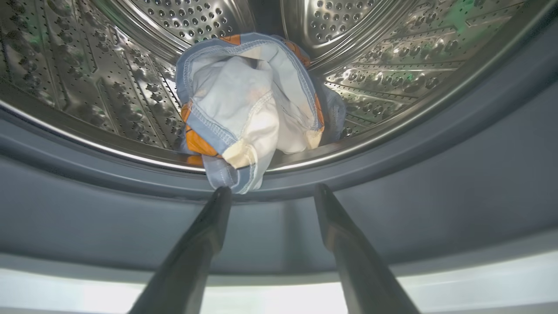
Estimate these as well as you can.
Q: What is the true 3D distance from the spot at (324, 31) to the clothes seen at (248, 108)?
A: ~268 mm.
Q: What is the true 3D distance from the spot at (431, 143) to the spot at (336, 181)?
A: ~59 mm.
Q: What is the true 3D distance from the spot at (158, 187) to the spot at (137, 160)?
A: ~28 mm.
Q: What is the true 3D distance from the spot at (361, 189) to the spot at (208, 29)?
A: ~360 mm.
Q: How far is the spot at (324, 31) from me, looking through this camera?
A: ~341 mm.
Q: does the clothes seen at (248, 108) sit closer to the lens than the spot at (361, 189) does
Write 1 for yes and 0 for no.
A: 0
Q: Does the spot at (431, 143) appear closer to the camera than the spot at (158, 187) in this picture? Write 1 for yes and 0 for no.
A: 1
